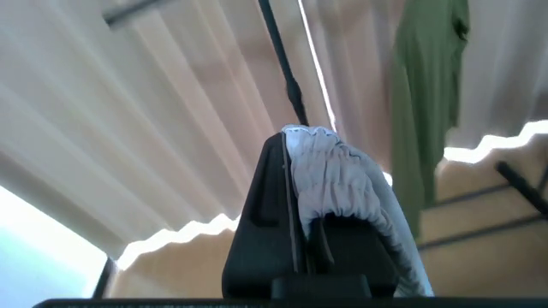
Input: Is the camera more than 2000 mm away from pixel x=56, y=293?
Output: No
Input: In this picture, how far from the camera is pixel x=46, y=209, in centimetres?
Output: Roughly 126.7 cm.
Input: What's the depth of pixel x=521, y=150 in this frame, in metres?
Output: 1.239 m, roughly.
